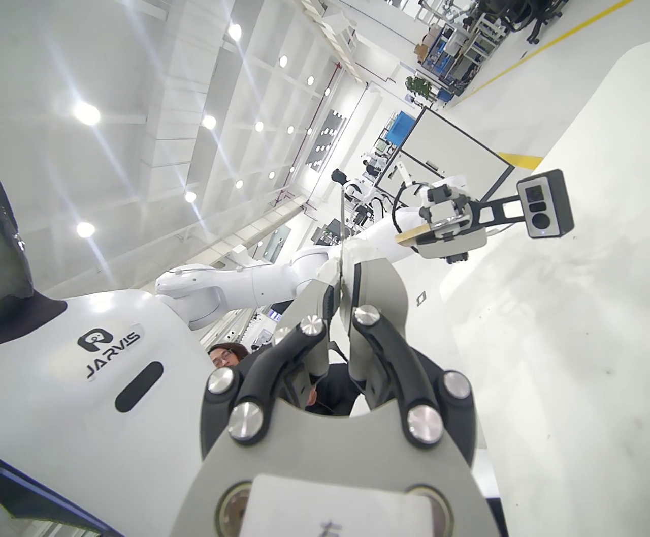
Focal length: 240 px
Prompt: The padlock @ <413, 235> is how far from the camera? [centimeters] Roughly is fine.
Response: Approximately 22 cm

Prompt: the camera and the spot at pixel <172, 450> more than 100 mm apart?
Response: Yes

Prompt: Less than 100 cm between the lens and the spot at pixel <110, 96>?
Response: No

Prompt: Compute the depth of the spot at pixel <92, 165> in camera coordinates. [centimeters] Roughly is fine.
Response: Approximately 253 cm

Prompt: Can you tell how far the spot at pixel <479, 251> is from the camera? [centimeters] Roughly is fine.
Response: Approximately 53 cm

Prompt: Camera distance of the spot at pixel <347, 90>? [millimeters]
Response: Approximately 5467 mm

